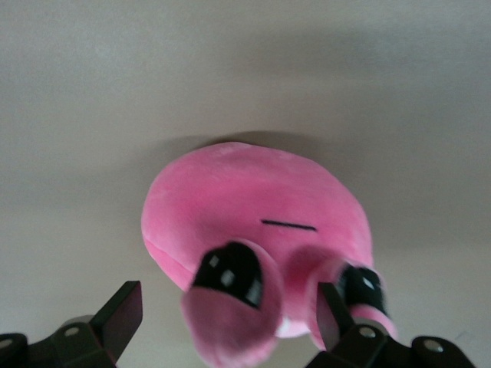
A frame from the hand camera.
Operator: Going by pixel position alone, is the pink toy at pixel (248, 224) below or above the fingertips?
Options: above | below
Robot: above
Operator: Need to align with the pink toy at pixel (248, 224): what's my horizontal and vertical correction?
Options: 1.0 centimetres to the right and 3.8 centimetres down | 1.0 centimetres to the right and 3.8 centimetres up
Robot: 1.0 centimetres to the right and 3.8 centimetres up
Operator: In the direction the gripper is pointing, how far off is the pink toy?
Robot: 2.0 centimetres
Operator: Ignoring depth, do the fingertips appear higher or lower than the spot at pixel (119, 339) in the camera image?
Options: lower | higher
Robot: higher
